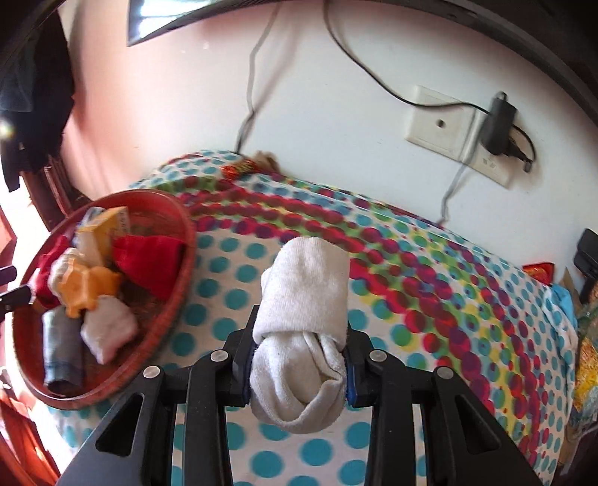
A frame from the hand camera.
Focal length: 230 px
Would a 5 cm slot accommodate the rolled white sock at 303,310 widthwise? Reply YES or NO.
YES
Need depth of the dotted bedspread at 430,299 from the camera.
~22.8 cm
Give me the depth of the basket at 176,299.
~16.8 cm
